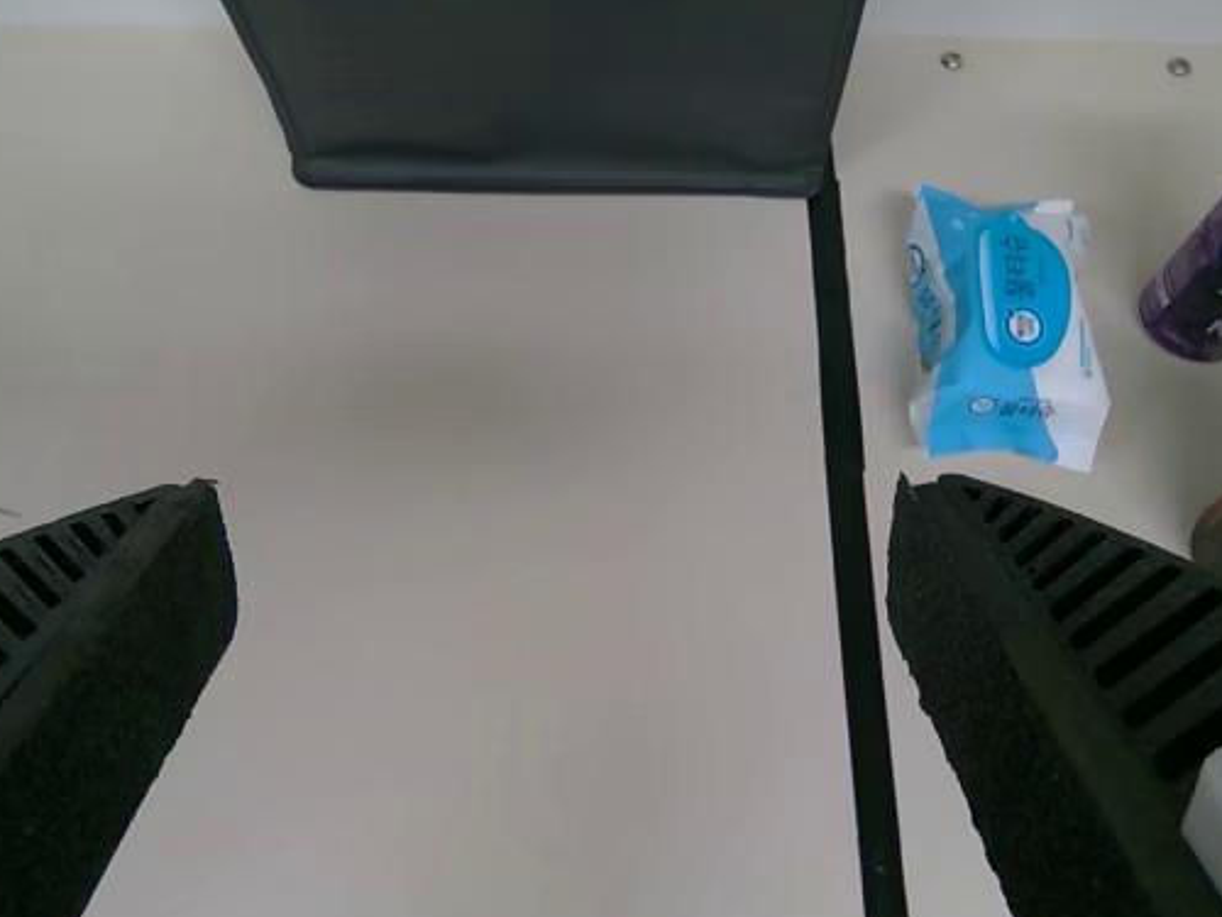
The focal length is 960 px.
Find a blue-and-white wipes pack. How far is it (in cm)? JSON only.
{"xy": [1010, 382], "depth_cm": 43.9}
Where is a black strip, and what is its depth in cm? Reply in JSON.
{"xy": [832, 287], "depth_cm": 51.9}
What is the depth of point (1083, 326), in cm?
45.0
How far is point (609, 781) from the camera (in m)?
0.411
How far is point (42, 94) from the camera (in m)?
0.572
